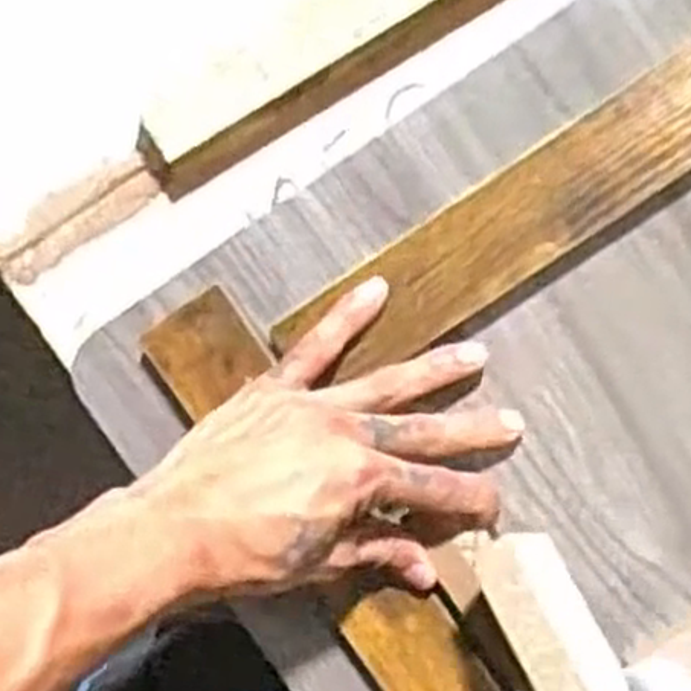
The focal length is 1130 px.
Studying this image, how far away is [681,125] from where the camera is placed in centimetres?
49.7

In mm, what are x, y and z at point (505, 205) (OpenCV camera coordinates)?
(71, -61, 505)

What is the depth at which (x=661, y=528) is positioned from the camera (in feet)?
1.70

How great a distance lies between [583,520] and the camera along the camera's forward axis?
1.708ft

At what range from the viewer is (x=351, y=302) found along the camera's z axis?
1.646 ft

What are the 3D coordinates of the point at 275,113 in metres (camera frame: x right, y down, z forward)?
(-0.030, -0.103, 0.539)

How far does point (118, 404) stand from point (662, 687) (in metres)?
0.27

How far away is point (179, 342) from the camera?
518 millimetres

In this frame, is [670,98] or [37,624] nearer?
[37,624]

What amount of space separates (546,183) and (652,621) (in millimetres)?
210

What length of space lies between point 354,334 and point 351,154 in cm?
8.3

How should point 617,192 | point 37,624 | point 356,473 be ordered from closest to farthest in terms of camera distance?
point 37,624
point 356,473
point 617,192

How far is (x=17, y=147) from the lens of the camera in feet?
1.81

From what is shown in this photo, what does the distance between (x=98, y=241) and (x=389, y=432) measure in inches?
6.73

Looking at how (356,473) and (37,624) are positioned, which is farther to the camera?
(356,473)

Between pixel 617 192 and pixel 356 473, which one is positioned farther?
pixel 617 192

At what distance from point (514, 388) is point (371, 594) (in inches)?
4.55

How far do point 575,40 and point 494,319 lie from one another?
0.13 metres

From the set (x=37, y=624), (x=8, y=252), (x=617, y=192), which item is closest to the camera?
(x=37, y=624)

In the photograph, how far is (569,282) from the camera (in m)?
0.52

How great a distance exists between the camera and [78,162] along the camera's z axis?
55.1 cm

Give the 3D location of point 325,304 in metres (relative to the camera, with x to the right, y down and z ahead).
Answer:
(-0.008, -0.017, 0.514)

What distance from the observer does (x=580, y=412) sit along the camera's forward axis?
20.32 inches
